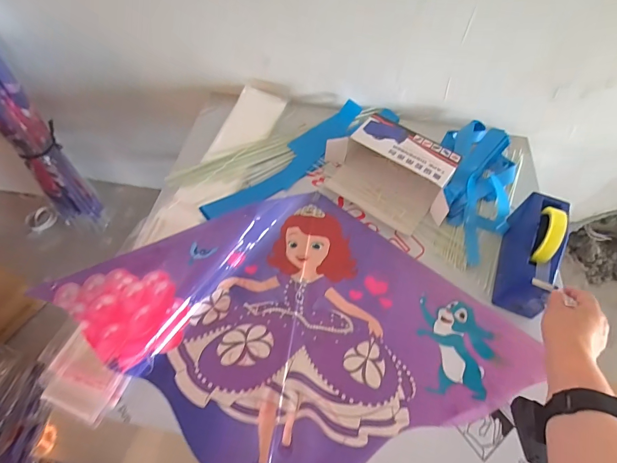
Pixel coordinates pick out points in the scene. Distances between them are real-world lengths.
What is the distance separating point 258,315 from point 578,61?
0.814m

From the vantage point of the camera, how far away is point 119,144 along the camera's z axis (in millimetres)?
1136

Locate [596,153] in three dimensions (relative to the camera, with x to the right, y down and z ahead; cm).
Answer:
(71.2, -19.3, 87.7)

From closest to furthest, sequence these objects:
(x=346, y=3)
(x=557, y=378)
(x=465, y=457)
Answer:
(x=557, y=378) < (x=465, y=457) < (x=346, y=3)

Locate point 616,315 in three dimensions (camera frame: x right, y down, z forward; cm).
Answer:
(92.8, 25.4, 107.0)

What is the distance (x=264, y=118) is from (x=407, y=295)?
51.0 centimetres

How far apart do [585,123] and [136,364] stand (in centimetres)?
104.0

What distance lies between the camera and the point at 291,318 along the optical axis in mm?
594

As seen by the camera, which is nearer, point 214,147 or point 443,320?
point 443,320

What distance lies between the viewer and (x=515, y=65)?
76.1 cm

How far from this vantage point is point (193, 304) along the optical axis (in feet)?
1.918

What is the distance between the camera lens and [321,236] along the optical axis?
2.238ft

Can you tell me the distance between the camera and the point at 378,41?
2.604 ft

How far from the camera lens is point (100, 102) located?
1.027 metres

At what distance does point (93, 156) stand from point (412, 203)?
985 millimetres

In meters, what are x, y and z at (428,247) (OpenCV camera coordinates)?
(0.229, 0.030, 0.675)

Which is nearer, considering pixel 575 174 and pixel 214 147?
pixel 214 147

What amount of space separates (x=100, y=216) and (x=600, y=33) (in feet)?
4.488

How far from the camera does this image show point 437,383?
1.803ft

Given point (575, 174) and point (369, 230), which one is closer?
point (369, 230)

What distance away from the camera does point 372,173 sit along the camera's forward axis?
76.3 cm

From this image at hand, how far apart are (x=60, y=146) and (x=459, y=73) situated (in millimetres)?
1060

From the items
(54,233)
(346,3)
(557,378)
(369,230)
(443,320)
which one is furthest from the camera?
(54,233)
